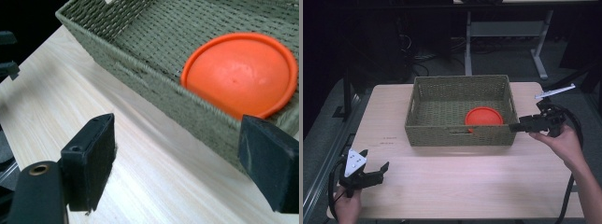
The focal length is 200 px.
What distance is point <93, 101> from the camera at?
The camera is separated from point <93, 101> by 0.393 metres.

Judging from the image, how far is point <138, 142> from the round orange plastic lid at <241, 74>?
Point <138, 142> and the round orange plastic lid at <241, 74> are 0.178 metres apart.

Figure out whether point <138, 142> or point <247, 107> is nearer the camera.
Of point <247, 107> and point <138, 142>, the shallower in depth is point <247, 107>.

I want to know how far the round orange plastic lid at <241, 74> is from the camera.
From where the picture was taken, the round orange plastic lid at <241, 74> is about 0.276 metres away.

